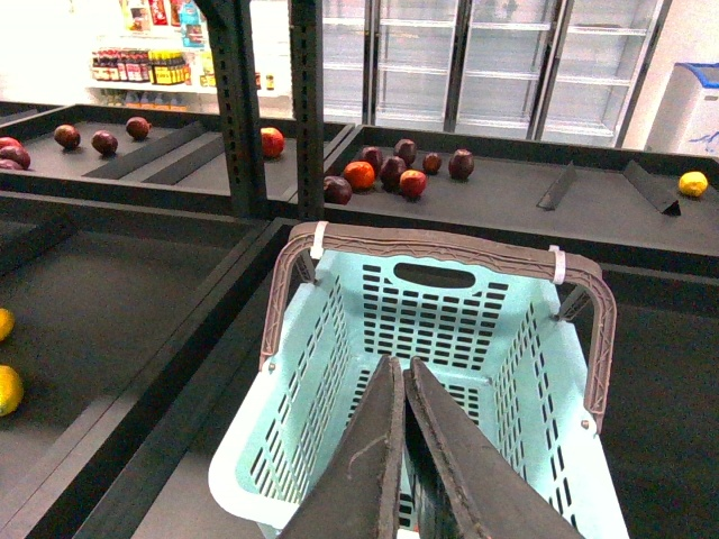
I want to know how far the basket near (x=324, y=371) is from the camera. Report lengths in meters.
0.543 meters

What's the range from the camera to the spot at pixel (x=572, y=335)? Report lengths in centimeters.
43.9 centimeters

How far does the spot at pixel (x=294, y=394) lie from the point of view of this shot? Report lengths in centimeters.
44.5 centimeters

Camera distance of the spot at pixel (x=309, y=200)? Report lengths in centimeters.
91.4 centimeters

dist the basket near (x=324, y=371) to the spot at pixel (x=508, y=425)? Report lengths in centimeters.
22.5 centimeters

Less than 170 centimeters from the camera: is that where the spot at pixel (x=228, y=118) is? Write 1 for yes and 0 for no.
1

